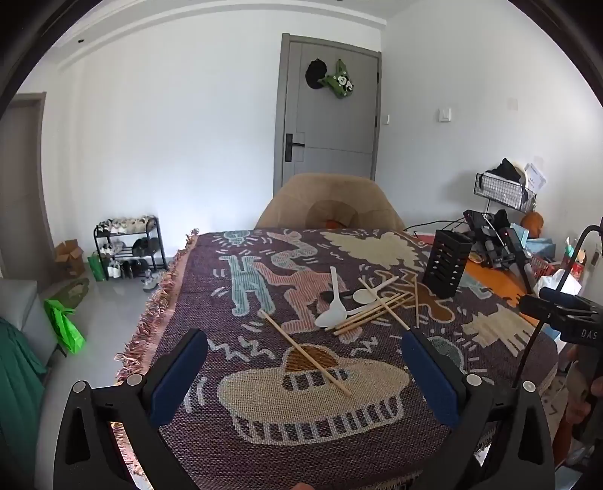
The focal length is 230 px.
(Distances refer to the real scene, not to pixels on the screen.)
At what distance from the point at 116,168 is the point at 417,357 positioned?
2311 millimetres

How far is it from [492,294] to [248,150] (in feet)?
5.88

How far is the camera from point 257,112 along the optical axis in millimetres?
1511

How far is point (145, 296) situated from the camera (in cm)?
148.9

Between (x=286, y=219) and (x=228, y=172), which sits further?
(x=228, y=172)

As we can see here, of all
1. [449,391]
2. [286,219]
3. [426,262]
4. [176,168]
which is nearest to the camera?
[449,391]

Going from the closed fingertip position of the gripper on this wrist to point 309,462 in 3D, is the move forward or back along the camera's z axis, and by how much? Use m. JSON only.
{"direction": "forward", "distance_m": 0.029}

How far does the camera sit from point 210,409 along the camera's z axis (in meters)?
0.20

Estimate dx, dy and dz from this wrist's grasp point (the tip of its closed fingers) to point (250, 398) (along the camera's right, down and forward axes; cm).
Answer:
(-5.9, 11.7, 9.1)

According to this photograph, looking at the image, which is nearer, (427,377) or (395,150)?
(427,377)

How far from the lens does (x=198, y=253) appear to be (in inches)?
20.88

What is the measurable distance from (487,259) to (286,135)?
163.3 cm

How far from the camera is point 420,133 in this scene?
122.0cm

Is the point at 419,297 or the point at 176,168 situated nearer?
the point at 419,297

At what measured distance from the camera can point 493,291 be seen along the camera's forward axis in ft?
1.46

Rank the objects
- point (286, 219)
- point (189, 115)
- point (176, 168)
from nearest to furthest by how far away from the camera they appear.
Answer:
point (286, 219), point (189, 115), point (176, 168)

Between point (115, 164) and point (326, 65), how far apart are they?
1.99 metres

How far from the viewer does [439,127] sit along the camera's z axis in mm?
1041

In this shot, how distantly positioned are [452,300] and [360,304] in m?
0.21

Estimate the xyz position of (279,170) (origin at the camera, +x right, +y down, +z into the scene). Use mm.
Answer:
(-194, -741, 1767)

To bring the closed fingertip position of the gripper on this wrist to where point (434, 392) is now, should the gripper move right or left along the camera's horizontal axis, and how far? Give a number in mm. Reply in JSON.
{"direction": "right", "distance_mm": 51}

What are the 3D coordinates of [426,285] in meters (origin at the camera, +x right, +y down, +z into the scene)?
(0.269, 0.052, 0.456)

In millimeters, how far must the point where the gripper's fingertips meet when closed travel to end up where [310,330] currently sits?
211

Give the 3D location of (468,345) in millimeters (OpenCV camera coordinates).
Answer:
(267, 135, 287)

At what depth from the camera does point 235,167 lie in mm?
1685

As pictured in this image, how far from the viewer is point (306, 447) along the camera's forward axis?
0.567ft

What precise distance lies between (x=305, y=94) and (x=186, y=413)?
78.62 inches
